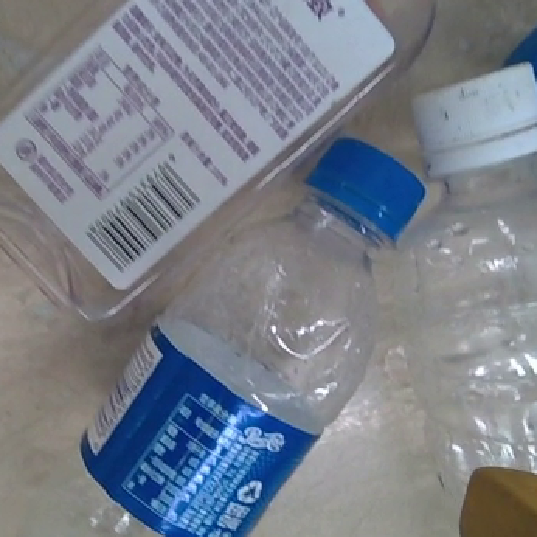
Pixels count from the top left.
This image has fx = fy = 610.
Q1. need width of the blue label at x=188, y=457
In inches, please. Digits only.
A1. 2.0

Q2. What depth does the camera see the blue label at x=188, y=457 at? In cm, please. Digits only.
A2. 14.9

